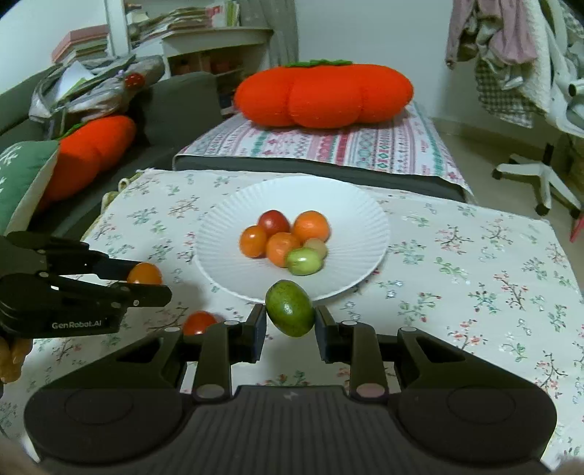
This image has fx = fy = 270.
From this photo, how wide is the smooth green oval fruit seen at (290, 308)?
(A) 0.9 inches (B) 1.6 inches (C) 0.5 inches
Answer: (A) 0.9 inches
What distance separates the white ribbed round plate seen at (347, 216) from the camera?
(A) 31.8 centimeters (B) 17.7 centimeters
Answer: (A) 31.8 centimeters
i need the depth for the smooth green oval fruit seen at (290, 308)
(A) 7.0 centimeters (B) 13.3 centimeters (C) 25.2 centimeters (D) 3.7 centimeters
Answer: (B) 13.3 centimeters
